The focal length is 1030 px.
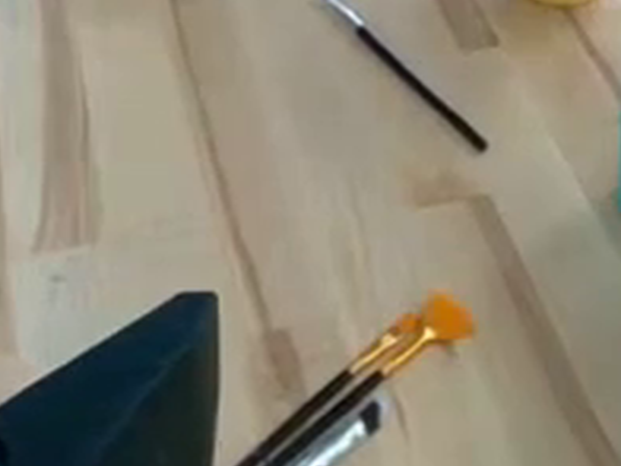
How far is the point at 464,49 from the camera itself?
54.7 cm

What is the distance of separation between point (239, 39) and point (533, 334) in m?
0.229

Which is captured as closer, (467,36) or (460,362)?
(460,362)

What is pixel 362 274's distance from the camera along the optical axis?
0.457 meters

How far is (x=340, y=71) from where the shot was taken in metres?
0.536

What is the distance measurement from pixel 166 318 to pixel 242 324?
1.128ft

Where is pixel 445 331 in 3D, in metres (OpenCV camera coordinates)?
(0.057, 0.041, 0.436)

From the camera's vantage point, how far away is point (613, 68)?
1.768 feet

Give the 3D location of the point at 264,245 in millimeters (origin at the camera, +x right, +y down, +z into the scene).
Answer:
(-20, 5, 467)

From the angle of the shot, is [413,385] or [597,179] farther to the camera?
[597,179]

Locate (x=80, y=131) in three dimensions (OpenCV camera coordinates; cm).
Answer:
(-11.2, -5.0, 51.0)

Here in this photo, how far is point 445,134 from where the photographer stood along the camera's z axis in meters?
0.509

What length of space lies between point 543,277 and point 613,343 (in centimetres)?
4.2

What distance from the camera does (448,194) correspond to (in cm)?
48.4

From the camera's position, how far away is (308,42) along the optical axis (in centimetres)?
55.1

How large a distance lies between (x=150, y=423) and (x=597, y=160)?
0.448m

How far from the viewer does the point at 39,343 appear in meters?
0.436

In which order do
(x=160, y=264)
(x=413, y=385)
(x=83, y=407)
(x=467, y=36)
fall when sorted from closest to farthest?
1. (x=83, y=407)
2. (x=413, y=385)
3. (x=160, y=264)
4. (x=467, y=36)

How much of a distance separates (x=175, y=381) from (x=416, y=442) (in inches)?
13.09

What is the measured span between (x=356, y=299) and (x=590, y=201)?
125mm

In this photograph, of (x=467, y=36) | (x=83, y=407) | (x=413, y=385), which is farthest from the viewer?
(x=467, y=36)

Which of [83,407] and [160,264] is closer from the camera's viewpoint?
[83,407]

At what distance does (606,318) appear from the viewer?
1.452 feet
